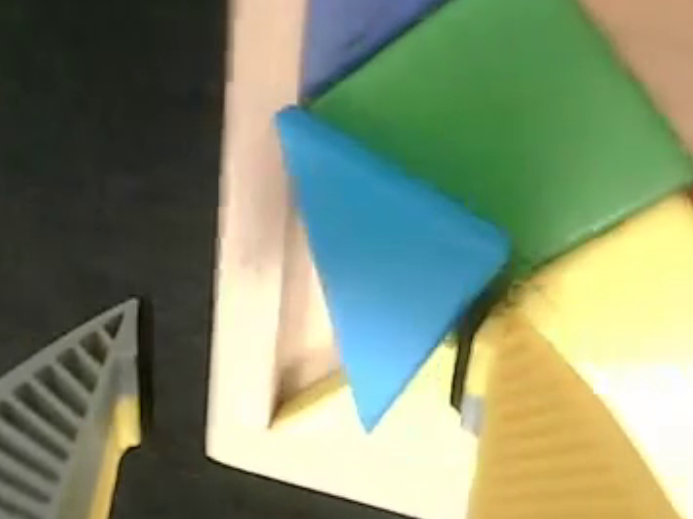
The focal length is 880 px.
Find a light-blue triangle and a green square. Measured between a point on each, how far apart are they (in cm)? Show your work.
Light-blue triangle: at (385, 256), depth ≈ 12.7 cm
Green square: at (512, 110), depth ≈ 12.6 cm
Gap in the image plane ≈ 2.7 cm
Depth gap = 12.7 − 12.6 = 0.1 cm
Straight-line distance = √(gap in the image plane² + depth gap²) = √(2.7² + 0.1²) = 2.7 cm
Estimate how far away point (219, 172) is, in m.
0.154
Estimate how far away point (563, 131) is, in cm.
12.4
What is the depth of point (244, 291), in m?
0.157
